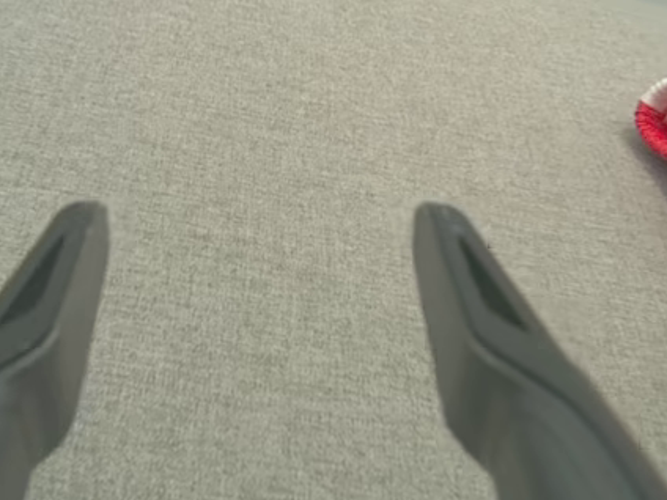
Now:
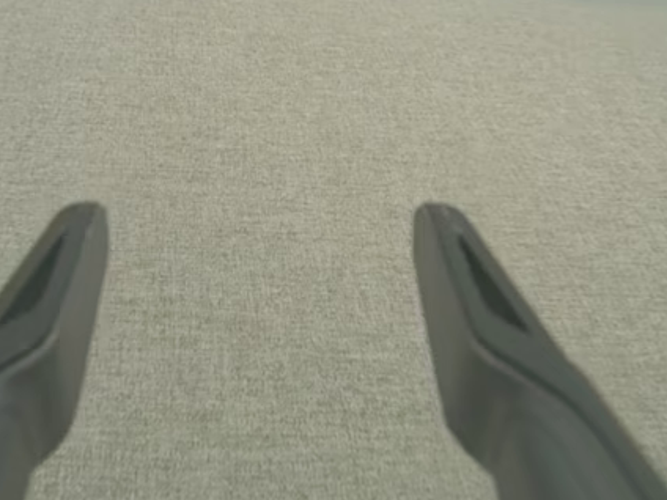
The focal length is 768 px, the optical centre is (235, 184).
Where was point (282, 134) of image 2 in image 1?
[367, 95]
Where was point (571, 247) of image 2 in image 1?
[649, 250]
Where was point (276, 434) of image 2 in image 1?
[337, 387]
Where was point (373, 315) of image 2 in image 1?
hidden
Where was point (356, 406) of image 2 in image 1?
[419, 372]
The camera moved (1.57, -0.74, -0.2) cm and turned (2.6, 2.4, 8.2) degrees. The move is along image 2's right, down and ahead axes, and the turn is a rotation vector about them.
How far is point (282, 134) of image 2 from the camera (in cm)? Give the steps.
In image 1: (367, 95)
Lens distortion: small
Corrected for the turn = (367, 95) rotated by (-2.6, -2.4, -8.2) degrees = (322, 115)
Shift in x = 322 - 282 = 40 px
Pixels from centre = 322 - 235 = 87 px
Depth = (focal length · move right - pixels from centre · move ahead) / shift = (768 · 1.57 - 87 · (-0.2)) / 40 = (1205.76 - (-17.4)) / 40 = 1223.16 / 40 = 30.6 cm
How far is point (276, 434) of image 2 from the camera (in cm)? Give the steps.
In image 1: (337, 387)
Lens distortion: small
Corrected for the turn = (337, 387) rotated by (-2.6, -2.4, -8.2) degrees = (336, 409)
Shift in x = 336 - 276 = 60 px
Pixels from centre = 336 - 235 = 101 px
Depth = (focal length · move right - pixels from centre · move ahead) / shift = (768 · 1.57 - 101 · (-0.2)) / 60 = (1205.76 - (-20.2)) / 60 = 1225.96 / 60 = 20.4 cm
